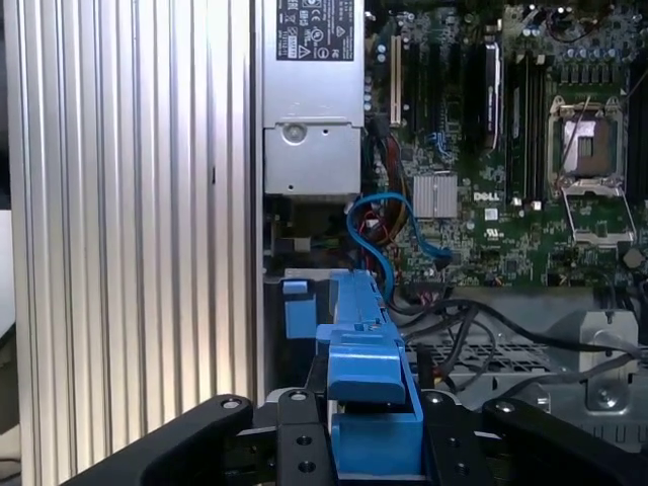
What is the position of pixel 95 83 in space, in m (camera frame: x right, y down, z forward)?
(-0.241, -0.175, 0.420)

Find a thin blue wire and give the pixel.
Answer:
(358, 236)

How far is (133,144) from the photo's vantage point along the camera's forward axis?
1.386 feet

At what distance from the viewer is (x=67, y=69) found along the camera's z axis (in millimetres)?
419

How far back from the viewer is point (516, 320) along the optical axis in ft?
1.409

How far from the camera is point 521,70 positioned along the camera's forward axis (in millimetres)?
392

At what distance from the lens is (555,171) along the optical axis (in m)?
0.408

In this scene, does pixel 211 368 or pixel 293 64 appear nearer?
pixel 293 64

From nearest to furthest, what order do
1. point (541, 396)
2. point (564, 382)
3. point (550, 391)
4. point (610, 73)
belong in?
point (541, 396)
point (564, 382)
point (550, 391)
point (610, 73)

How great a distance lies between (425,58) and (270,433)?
398 millimetres

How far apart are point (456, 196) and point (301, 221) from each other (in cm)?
15.8

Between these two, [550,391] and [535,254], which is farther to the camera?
[535,254]

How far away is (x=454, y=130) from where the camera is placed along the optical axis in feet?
1.330

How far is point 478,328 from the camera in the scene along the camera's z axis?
16.82 inches

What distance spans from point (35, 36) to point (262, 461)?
512 mm

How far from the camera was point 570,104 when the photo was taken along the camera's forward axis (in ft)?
1.326

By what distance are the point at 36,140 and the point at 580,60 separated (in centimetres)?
57.1

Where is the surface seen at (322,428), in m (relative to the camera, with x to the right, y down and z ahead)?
(0.000, 0.042, 0.093)
